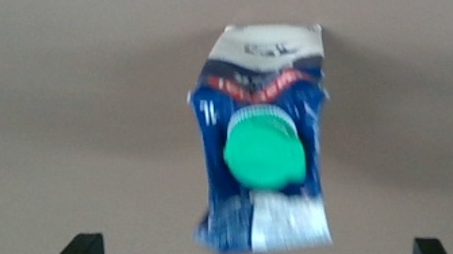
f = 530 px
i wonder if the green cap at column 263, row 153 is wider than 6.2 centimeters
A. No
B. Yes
A.
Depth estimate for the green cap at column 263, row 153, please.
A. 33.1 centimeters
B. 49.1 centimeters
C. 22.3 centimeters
C.
